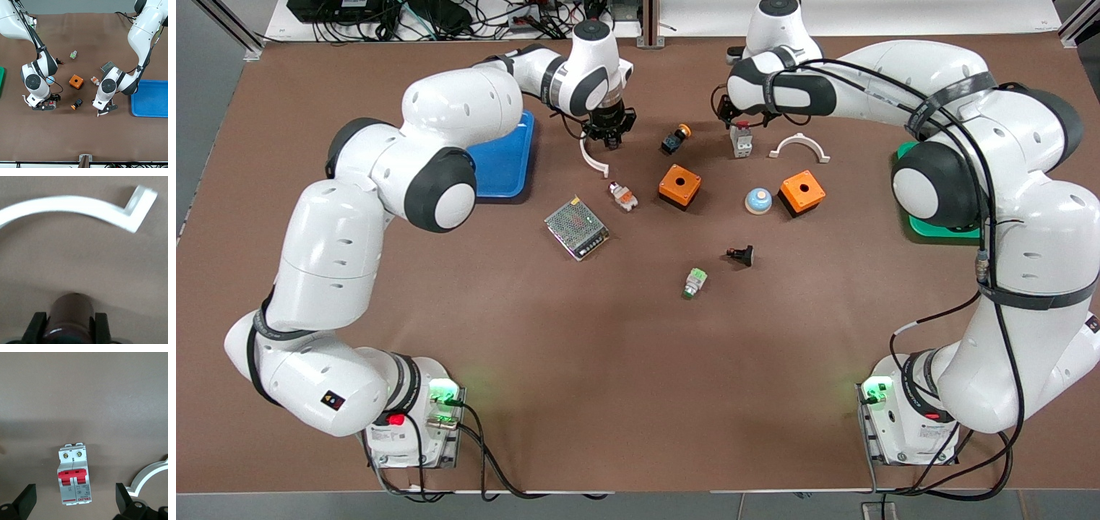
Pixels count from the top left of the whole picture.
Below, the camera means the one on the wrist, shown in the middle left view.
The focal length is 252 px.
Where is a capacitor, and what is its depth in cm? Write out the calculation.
Position in the image: (68, 333)
Opposite edges: (43, 335), (94, 335)
Size in pixels = 94 − 43 = 51 px
Real size ≈ 2.6 cm
Depth = focal length × real size / size in pixels = 252 × 2.6 / 51 = 12.8 cm
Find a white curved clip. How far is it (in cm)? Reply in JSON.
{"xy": [4, 221], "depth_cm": 13.6}
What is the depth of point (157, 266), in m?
0.17
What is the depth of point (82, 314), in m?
0.14
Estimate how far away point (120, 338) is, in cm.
17.2
